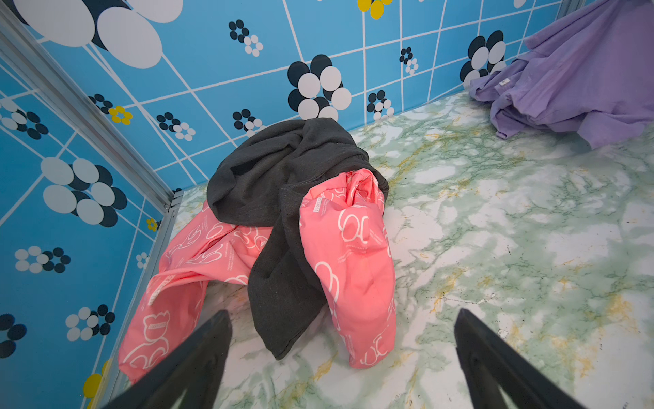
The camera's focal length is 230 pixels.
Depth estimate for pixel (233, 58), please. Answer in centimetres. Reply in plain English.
Relative to the camera, pixel (233, 58) sits at a depth of 49.7 centimetres.
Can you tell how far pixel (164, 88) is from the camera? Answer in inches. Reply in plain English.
Looking through the camera, pixel (164, 88) is about 19.3 inches away.
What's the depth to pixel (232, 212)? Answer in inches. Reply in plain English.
The distance between the lens and pixel (232, 212) is 13.0 inches.
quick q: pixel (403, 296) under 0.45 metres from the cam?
yes
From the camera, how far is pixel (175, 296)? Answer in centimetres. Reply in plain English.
In camera coordinates, pixel (175, 296) has a depth of 26.4 centimetres.
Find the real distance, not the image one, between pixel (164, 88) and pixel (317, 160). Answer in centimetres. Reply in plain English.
Between pixel (164, 88) and pixel (317, 160), the distance is 40.5 centimetres.
